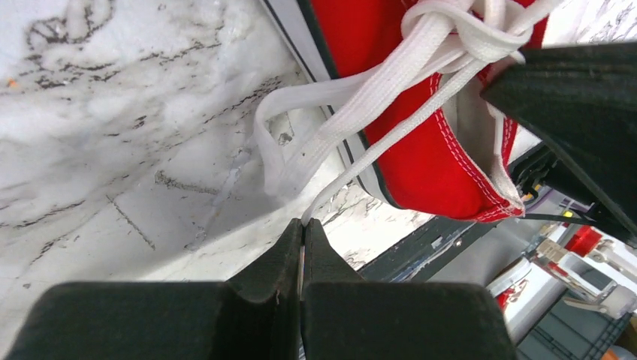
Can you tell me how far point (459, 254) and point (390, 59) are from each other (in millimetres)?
378

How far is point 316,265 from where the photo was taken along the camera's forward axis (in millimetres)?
90

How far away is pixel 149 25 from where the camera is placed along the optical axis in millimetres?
86

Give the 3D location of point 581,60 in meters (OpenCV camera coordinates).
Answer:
(0.070, -0.034, 0.087)

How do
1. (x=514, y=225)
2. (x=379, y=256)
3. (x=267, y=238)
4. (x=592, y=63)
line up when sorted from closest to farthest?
1. (x=592, y=63)
2. (x=267, y=238)
3. (x=379, y=256)
4. (x=514, y=225)

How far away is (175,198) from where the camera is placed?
12.1cm

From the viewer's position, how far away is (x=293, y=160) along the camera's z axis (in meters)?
0.11

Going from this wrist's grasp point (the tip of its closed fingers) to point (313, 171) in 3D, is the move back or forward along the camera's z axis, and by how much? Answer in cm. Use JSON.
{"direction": "back", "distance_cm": 3.8}

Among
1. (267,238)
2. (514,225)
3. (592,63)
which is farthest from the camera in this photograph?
(514,225)

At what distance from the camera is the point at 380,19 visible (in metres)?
0.09

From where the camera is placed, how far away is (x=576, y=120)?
90 mm

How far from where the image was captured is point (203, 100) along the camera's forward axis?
0.351 feet

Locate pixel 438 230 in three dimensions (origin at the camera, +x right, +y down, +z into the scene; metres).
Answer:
(0.115, 0.046, 0.321)

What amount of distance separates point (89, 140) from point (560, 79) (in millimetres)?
134

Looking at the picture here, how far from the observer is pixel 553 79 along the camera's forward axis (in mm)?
90

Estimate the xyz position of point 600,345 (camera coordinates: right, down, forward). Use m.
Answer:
(1.717, 0.995, 1.988)

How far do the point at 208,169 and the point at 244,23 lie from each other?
53 mm

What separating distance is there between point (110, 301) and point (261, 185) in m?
0.11

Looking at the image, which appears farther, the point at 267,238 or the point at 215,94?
the point at 267,238

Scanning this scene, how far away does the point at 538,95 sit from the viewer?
9.3 centimetres

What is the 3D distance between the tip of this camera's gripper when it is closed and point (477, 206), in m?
0.09

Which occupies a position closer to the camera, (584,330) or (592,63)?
(592,63)

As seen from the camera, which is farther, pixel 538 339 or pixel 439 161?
pixel 538 339

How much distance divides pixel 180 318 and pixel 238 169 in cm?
10.3

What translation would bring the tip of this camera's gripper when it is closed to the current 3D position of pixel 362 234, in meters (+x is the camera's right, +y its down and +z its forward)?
(0.036, 0.016, 0.079)

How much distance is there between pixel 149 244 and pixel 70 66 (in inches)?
2.72

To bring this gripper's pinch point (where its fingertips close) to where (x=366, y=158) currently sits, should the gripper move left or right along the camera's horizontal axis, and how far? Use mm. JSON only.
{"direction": "right", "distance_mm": 23}
